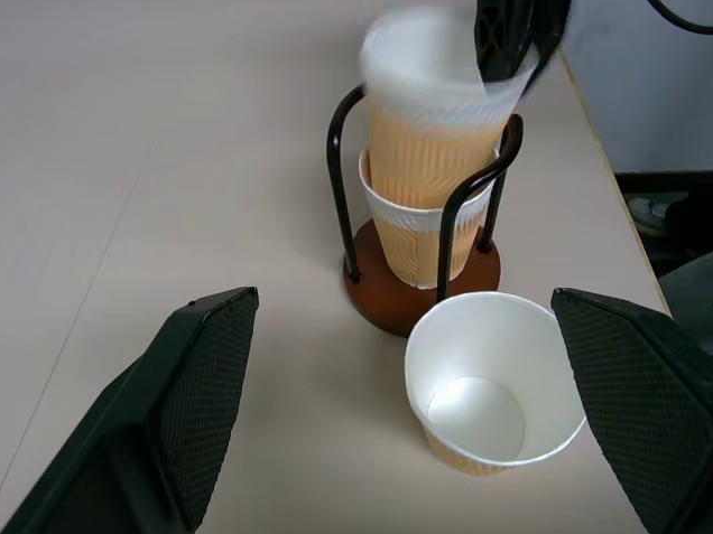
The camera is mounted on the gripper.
Query: dist the spot at (401, 170) to the spot at (102, 270)?
(A) 129 mm
(B) 68 mm
(C) 246 mm
(D) 35 mm
Result: (C)
Query: Give me the depth of the spot at (374, 439).
(A) 472 mm
(B) 246 mm
Result: (B)
Query: Which one is deeper in the image, the spot at (215, 429) or the spot at (401, 170)?
(A) the spot at (215, 429)
(B) the spot at (401, 170)
Result: (B)
Query: Where along the depth axis is the spot at (469, 353), counting from the camera?
(A) 236 mm
(B) 506 mm
(C) 110 mm
Result: (A)
